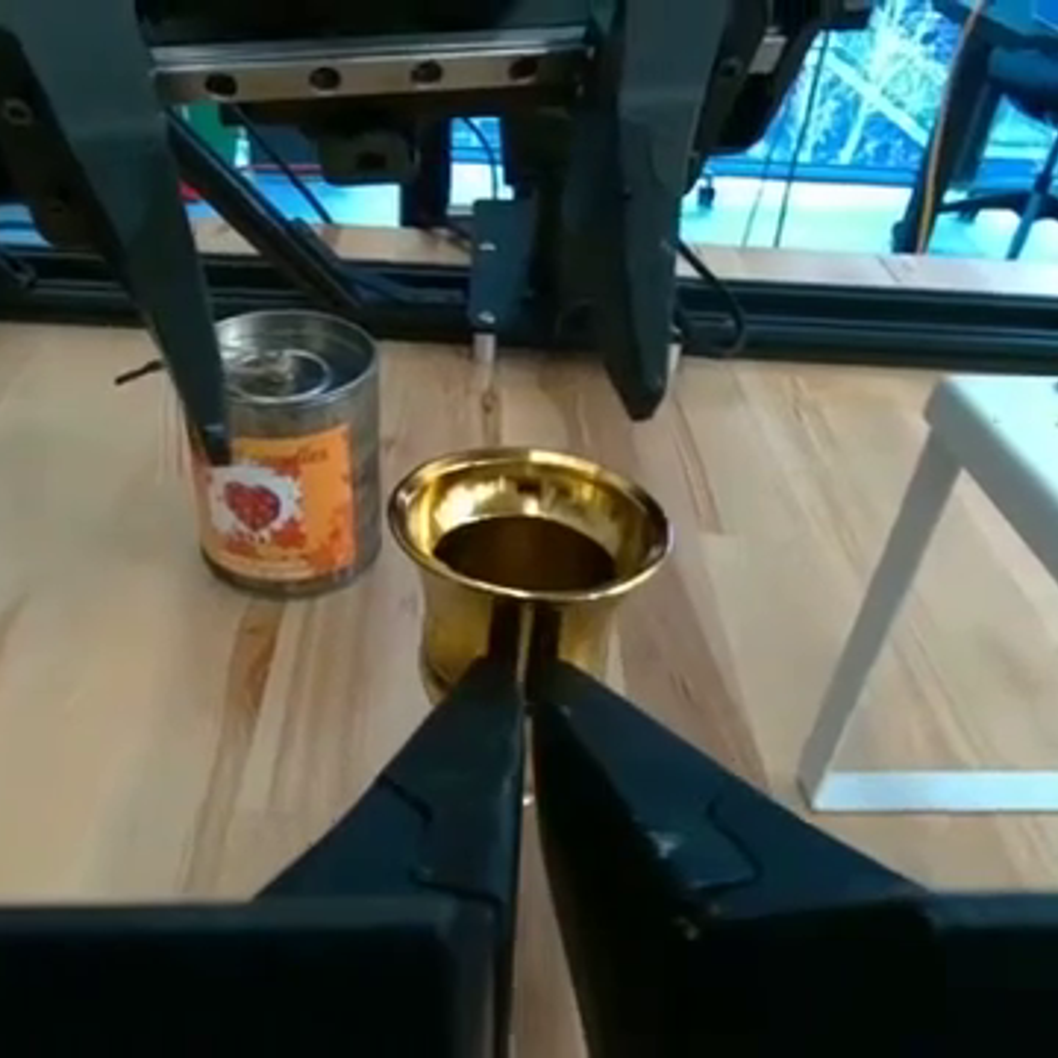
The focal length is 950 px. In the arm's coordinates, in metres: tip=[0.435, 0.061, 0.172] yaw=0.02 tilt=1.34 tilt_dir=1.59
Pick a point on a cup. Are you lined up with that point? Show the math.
Cup: at (524, 559)
Going straight down, the gripper lands at: (539, 690)
Error right in the picture ≈ -0.001 m
Error up in the picture ≈ 0.016 m
Picture right, in the arm's axes = (cos(yaw), sin(yaw)) = (cos(0.02), sin(0.02)) = (1.000, 0.020)
Picture up, in the arm's axes = (-sin(yaw), cos(yaw)) = (-0.020, 1.000)
Move = error right × picture right + error up × picture up = -0.001 × (1.000, 0.020) + 0.016 × (-0.020, 1.000) = (-0.001, 0.016) m
Target = tip + move = (0.435, 0.061) + (-0.001, 0.016) = (0.434, 0.077) m
Distance to move = √((-0.001)² + 0.016²) = 0.016 m
Lined up (within 0.02 m)? 0.016 < 0.02, so yes
